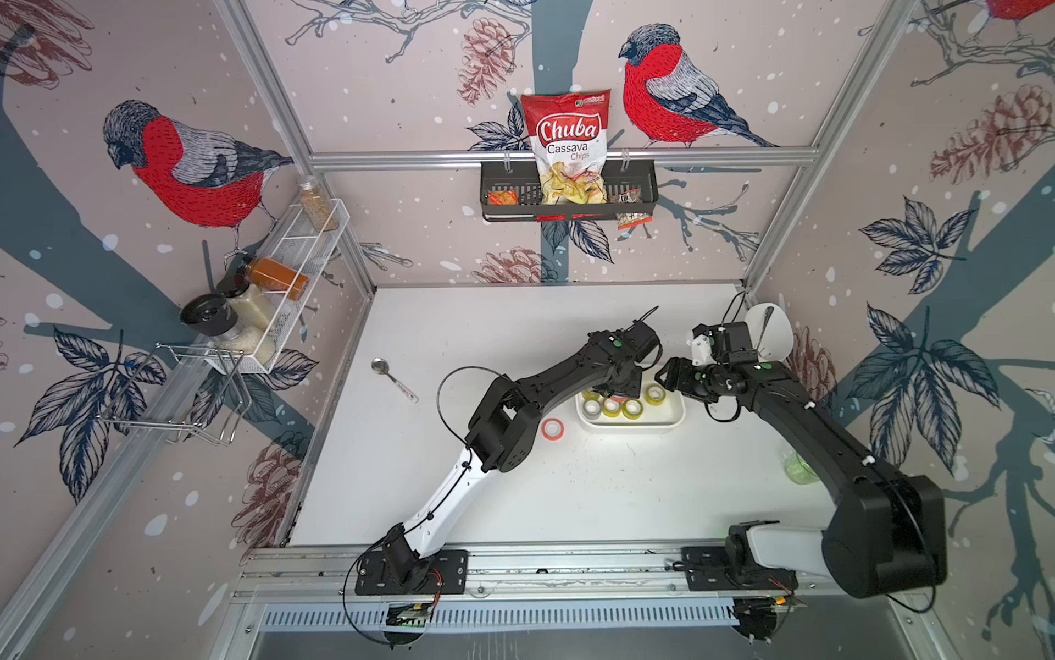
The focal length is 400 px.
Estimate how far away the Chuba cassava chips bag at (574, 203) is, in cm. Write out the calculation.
Real size ≈ 14.5 cm
Opposite edges: (542, 205), (606, 201)
Size in pixels = √((606 - 542)² + (205 - 201)²) = 64 px
Depth = focal length × real size / size in pixels = 400 × 14.5 / 64 = 90.6 cm
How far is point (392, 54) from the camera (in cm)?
80.5
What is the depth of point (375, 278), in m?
1.25
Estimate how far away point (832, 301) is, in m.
0.93
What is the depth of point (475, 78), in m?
0.84
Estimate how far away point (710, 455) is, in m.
0.88
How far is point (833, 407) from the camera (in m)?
0.93
